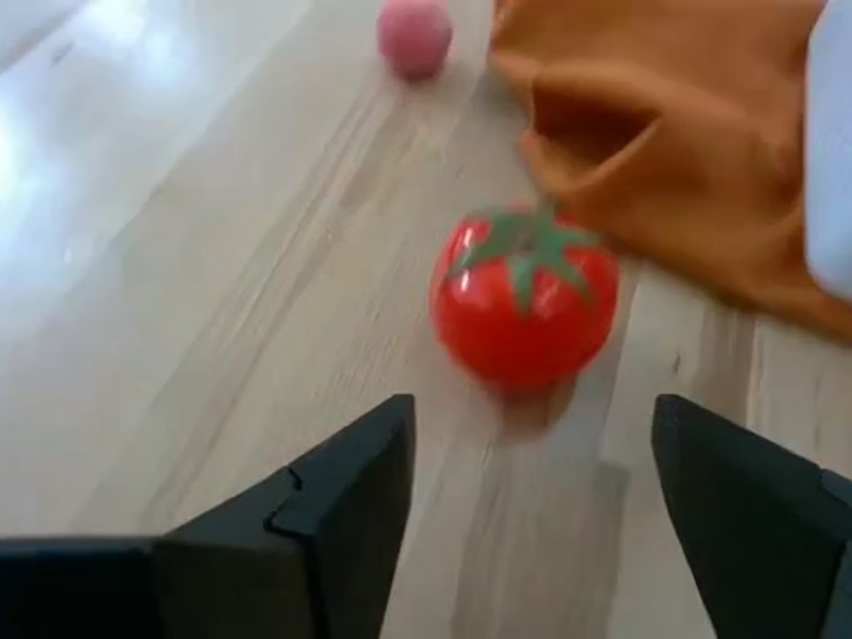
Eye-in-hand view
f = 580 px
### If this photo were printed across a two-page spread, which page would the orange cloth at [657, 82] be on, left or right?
right

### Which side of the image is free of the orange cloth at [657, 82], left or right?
left

